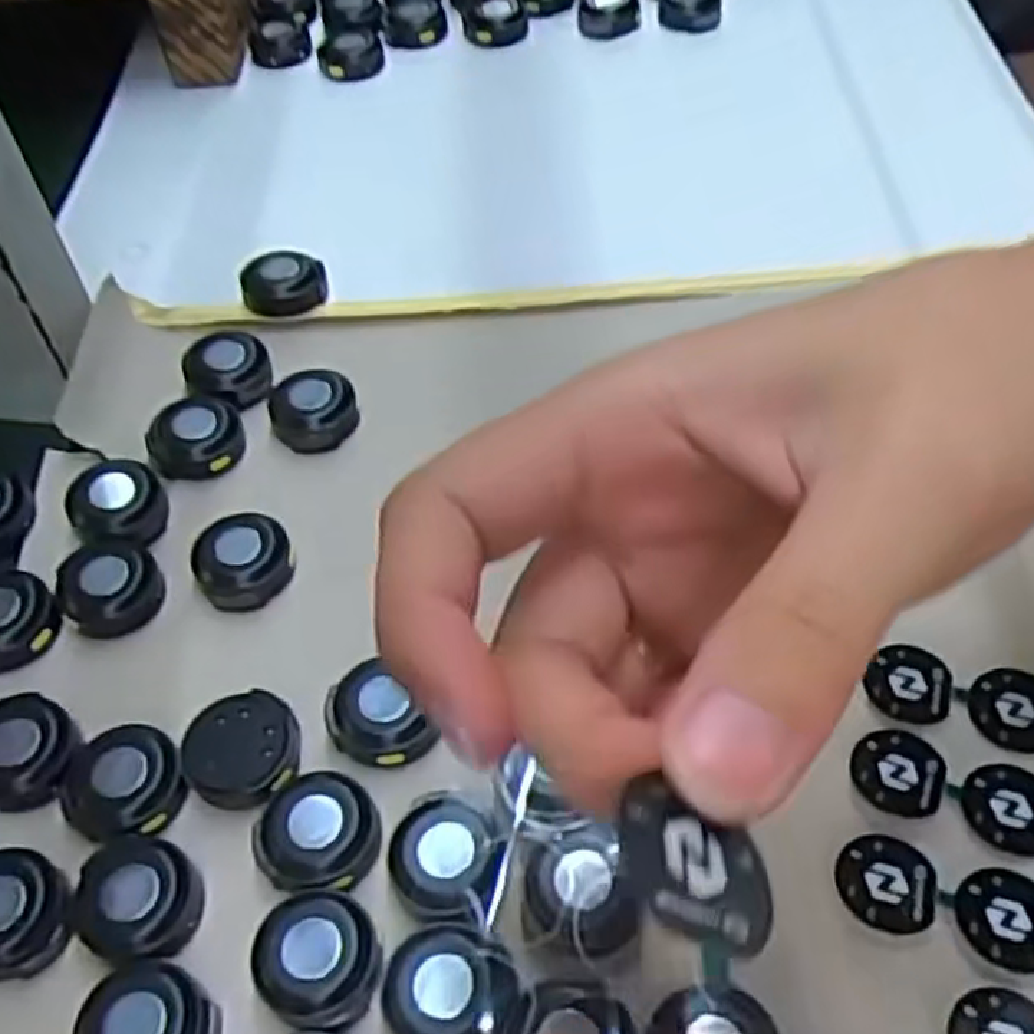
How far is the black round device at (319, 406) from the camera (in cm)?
36.3
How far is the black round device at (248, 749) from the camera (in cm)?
28.8
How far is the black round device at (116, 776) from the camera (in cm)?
28.5
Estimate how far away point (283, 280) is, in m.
0.397
